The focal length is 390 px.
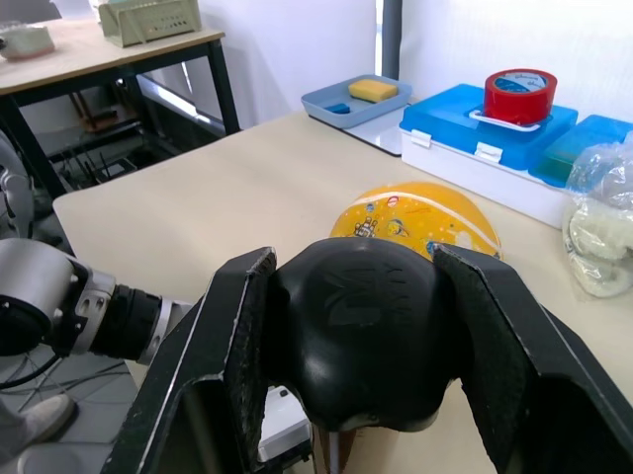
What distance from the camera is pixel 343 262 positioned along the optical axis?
8.4 cm

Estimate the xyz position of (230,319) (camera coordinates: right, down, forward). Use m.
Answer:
(-0.014, 0.014, 0.065)

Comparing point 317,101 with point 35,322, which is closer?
point 35,322

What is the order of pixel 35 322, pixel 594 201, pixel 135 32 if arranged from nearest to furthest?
pixel 35 322 → pixel 594 201 → pixel 135 32

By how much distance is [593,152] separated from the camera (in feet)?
1.52

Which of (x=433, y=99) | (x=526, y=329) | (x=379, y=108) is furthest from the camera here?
(x=379, y=108)

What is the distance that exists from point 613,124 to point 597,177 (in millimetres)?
159

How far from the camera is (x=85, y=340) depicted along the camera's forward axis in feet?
0.99

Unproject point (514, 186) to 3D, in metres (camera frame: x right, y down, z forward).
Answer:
(0.276, -0.069, 0.537)

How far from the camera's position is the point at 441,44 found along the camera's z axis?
36.23 inches

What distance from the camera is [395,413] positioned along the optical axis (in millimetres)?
67

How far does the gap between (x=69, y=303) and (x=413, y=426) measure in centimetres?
31.1

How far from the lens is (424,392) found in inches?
2.70

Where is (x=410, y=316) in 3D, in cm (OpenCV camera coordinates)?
(1.8, 1.6, 7.4)

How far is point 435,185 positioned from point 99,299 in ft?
0.99

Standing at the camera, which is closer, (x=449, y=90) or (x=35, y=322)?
(x=35, y=322)

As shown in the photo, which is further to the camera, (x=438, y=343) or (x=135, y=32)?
(x=135, y=32)

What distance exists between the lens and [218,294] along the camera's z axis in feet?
0.23

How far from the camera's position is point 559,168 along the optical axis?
487mm

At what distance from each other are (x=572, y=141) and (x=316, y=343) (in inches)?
22.68

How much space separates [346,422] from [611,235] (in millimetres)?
473

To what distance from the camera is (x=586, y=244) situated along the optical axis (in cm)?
44.0

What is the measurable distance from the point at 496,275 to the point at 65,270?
33.1 centimetres
